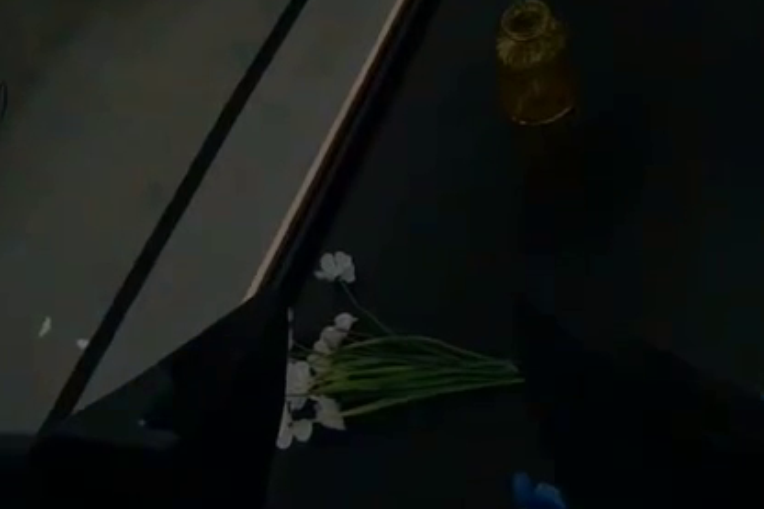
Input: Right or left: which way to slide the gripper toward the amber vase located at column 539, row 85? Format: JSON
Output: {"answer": "right"}
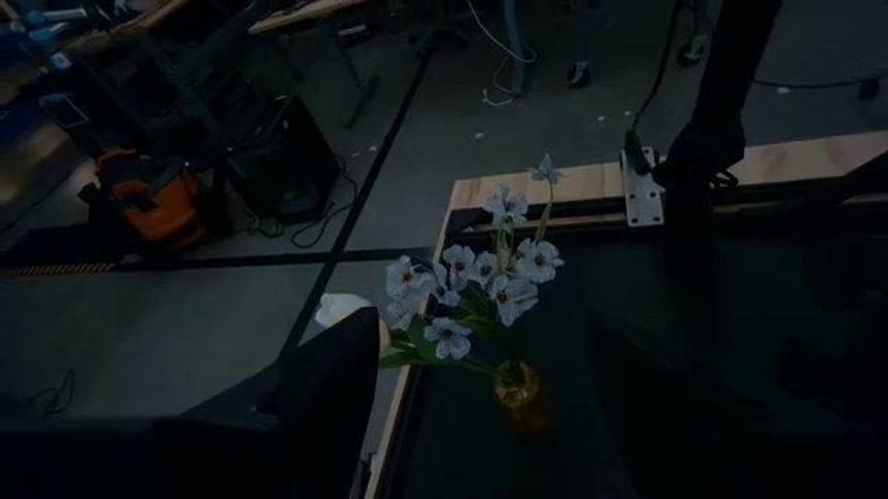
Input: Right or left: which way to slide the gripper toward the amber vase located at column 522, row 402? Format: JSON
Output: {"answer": "right"}
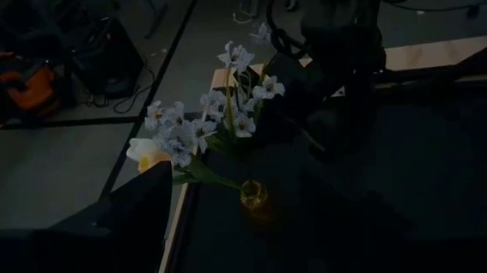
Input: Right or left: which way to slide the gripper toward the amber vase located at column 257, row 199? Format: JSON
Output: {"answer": "right"}
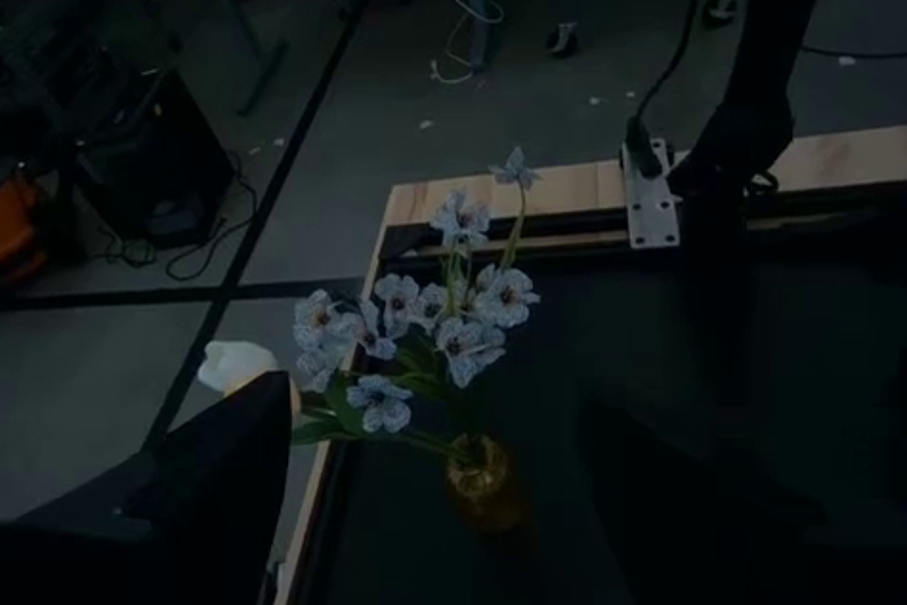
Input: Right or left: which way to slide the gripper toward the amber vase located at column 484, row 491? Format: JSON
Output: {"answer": "right"}
